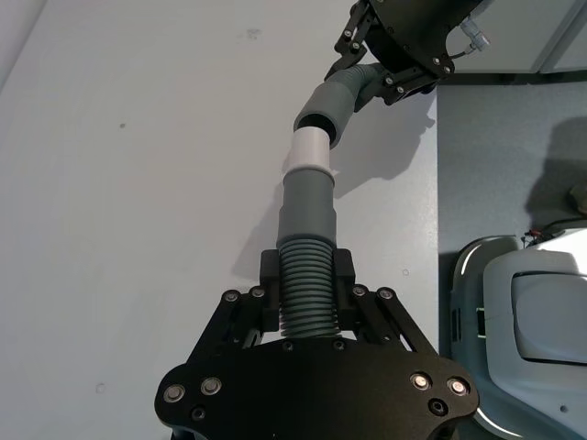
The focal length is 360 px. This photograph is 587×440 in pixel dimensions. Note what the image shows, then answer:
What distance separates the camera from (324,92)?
205 millimetres

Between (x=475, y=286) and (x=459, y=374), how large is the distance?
0.80m

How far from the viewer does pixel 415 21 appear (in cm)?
24.5

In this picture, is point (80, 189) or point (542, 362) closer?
point (80, 189)

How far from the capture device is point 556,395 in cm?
59.6

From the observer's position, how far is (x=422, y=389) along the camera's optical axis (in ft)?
0.32

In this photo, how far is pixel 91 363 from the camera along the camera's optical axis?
11.06 inches

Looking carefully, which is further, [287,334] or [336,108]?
[336,108]

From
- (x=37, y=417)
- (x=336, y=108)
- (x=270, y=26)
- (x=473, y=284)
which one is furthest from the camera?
(x=473, y=284)

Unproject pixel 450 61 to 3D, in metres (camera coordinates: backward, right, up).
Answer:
(-0.250, 0.110, 0.111)

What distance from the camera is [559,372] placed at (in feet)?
1.90

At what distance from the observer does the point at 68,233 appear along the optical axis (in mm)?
320

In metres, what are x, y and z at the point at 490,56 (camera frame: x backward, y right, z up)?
(-1.022, 0.564, 0.470)

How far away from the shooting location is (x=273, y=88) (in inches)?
13.96

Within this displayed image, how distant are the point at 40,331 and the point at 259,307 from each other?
0.819 ft

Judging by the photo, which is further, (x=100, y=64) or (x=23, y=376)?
(x=100, y=64)

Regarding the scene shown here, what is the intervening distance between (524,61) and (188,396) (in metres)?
1.27

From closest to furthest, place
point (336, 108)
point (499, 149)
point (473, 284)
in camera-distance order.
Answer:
point (336, 108) < point (473, 284) < point (499, 149)

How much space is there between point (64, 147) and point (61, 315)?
0.17 metres

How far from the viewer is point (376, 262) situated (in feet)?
0.96

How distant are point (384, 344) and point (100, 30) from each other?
0.45 m

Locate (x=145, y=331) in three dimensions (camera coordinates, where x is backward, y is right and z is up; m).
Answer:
(-0.287, -0.118, -0.088)

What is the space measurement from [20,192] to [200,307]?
212mm
